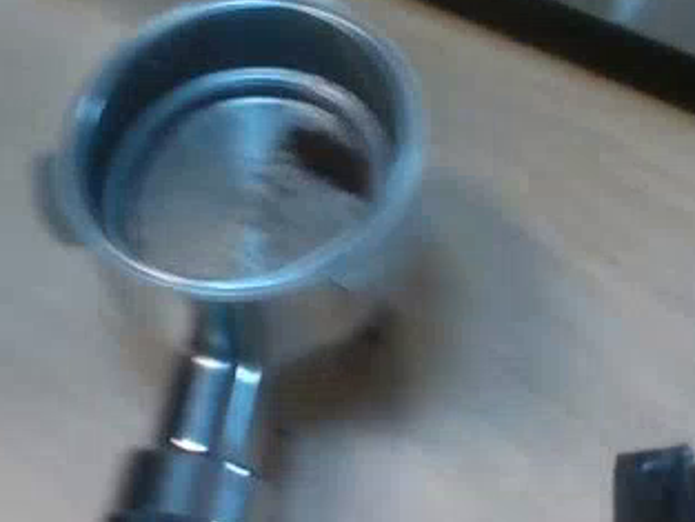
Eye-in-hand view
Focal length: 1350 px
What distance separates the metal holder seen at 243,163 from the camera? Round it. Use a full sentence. In camera coordinates, the metal holder seen at 243,163 has a depth of 24 centimetres.
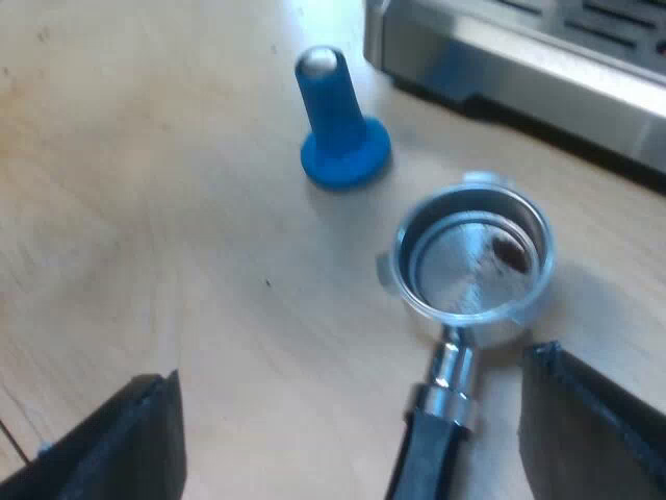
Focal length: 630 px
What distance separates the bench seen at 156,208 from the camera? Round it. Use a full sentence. In camera coordinates, the bench seen at 156,208 has a depth of 37 centimetres.
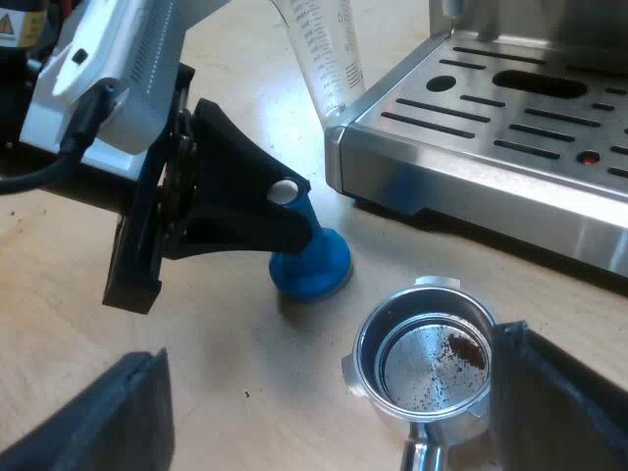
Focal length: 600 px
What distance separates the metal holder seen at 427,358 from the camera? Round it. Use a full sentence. In camera coordinates, the metal holder seen at 427,358 has a depth of 25 centimetres.
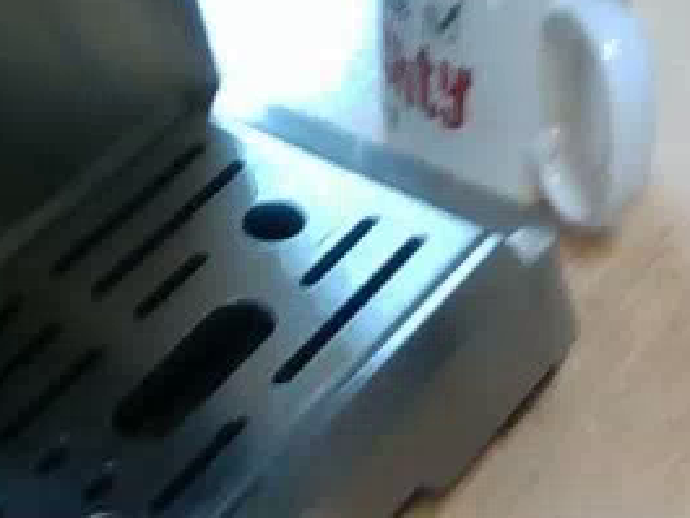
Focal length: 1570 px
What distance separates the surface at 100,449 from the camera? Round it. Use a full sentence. In camera coordinates, the surface at 100,449 has a depth of 38 centimetres.
